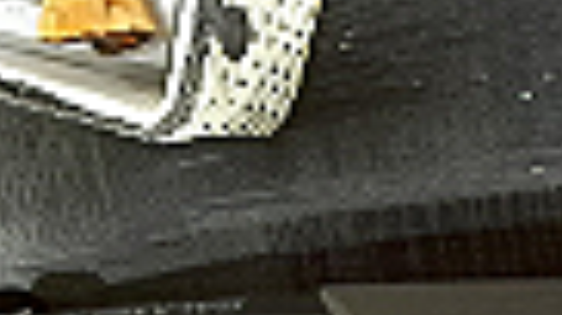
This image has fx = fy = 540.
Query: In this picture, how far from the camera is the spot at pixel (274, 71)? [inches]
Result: 16.3 in.
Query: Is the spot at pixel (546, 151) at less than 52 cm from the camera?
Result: Yes.
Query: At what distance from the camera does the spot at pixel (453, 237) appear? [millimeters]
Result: 430 mm.
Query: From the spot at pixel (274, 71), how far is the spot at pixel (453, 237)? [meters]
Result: 0.190 m.
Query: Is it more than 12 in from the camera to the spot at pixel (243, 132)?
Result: Yes.
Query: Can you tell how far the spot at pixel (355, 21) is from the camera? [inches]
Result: 17.6 in.
